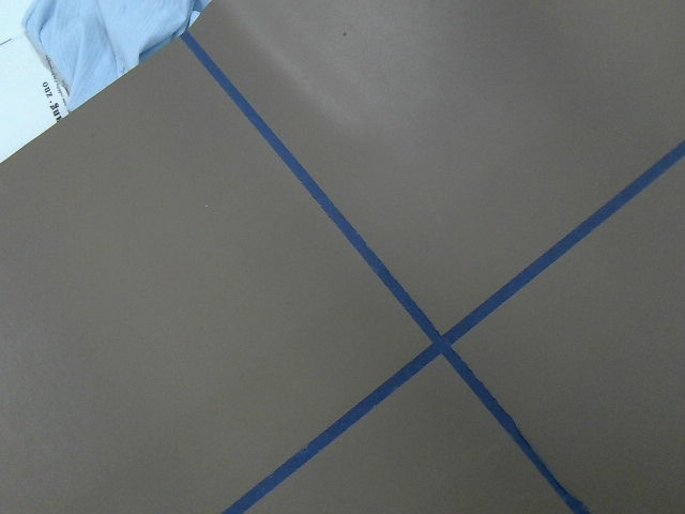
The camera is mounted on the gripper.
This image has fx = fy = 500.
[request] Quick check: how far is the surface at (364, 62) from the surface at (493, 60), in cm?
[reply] Roughly 11.9 centimetres.
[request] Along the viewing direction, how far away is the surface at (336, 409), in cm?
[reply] 39.4 centimetres or so.
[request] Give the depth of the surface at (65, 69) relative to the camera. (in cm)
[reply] I'd say 59.9 centimetres.
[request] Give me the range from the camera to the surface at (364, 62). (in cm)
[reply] Around 47.0 centimetres.
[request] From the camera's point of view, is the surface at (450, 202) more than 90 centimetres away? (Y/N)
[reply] N.
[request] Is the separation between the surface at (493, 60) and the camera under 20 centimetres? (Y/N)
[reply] N.
